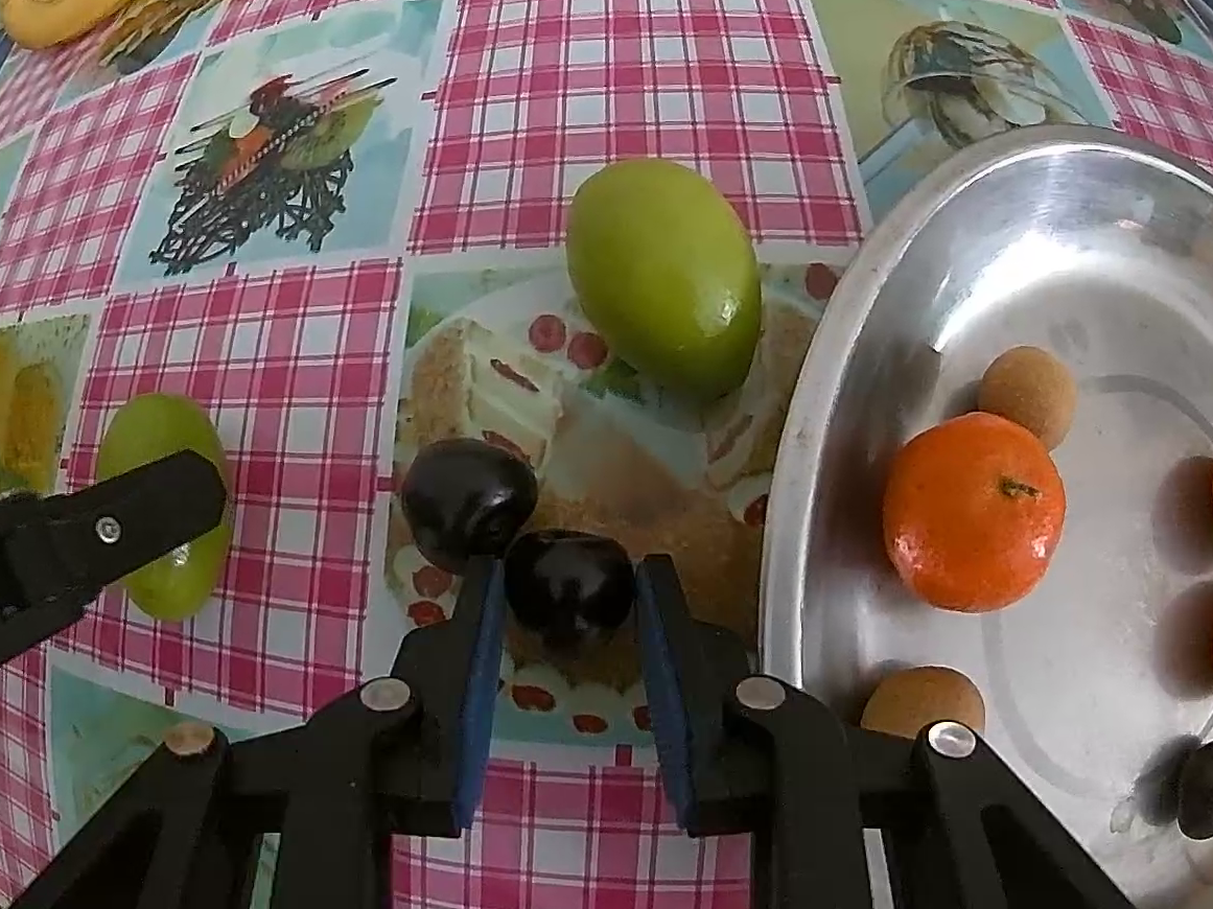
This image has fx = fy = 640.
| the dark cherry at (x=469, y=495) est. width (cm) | 2.6 |
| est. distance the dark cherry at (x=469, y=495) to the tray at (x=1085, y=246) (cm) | 17.7 |
